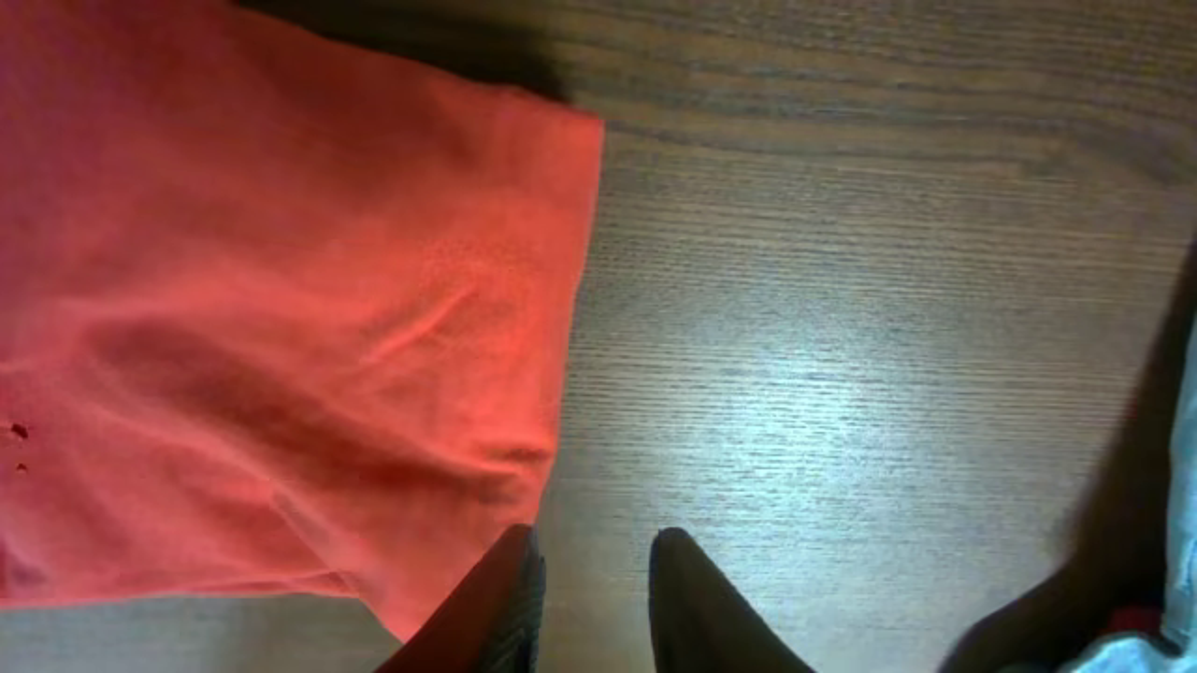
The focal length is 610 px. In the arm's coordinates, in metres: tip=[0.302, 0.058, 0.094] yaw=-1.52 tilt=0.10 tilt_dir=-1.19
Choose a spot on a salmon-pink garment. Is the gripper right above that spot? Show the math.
Salmon-pink garment: pixel (296, 206)
Spot straight below the gripper: (564, 328)
Offset right in the picture: about -0.068 m
Offset up in the picture: about 0.039 m
Picture right, in the arm's axes = (cos(yaw), sin(yaw)) = (cos(-1.52), sin(-1.52)) = (0.051, -0.999)
Picture up, in the arm's axes = (-sin(yaw), cos(yaw)) = (0.999, 0.051)
Move = offset right * picture right + offset up * picture up = -0.068 * (0.051, -0.999) + 0.039 * (0.999, 0.051) = (0.035, 0.070) m
Goal = tip + move = (0.302, 0.058) + (0.035, 0.070) = (0.337, 0.128) m
Distance to move = sqrt(0.035^2 + 0.070^2) = 0.078 m
Lined up (within 0.02 m)? 0.078 >= 0.02, so no
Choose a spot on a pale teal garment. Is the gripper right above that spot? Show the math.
Pale teal garment: pixel (1132, 645)
Spot straight below the gripper: (564, 328)
Offset right in the picture: about 0.220 m
Offset up in the picture: about -0.134 m
Picture right, in the arm's axes = (cos(yaw), sin(yaw)) = (cos(-1.52), sin(-1.52)) = (0.051, -0.999)
Picture up, in the arm's axes = (-sin(yaw), cos(yaw)) = (0.999, 0.051)
Move = offset right * picture right + offset up * picture up = 0.220 * (0.051, -0.999) + (-0.134) * (0.999, 0.051) = (-0.123, -0.227) m
Goal = tip + move = (0.302, 0.058) + (-0.123, -0.227) = (0.179, -0.169) m
Distance to move = sqrt((-0.123)^2 + (-0.227)^2) = 0.258 m
Lined up (within 0.02 m)? 0.258 >= 0.02, so no
